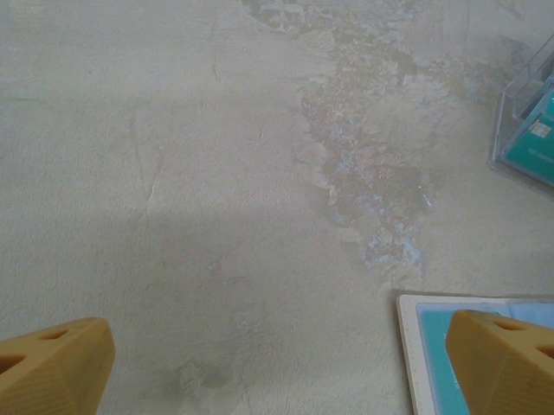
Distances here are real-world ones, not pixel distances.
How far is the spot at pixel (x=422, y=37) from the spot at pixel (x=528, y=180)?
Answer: 6.5 in
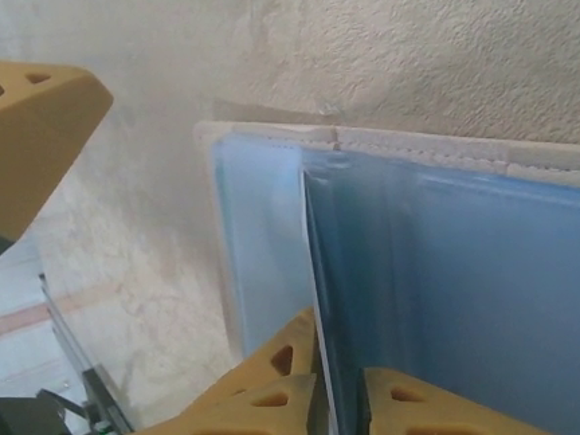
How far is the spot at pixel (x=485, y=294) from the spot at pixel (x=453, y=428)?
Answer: 1.0 in
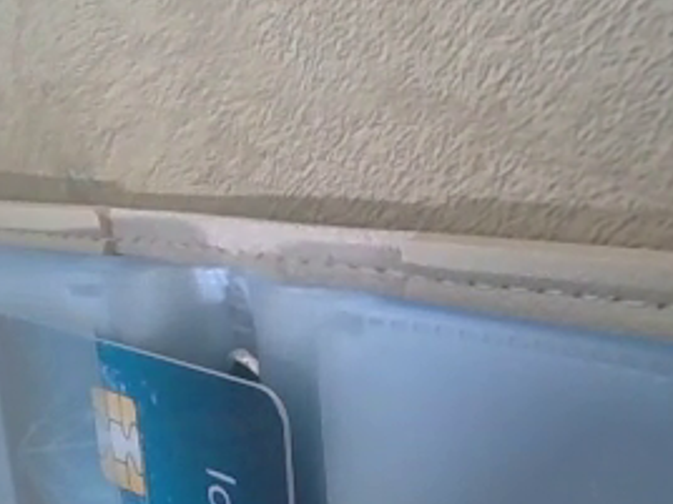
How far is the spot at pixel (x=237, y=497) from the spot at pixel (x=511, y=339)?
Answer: 1.3 in
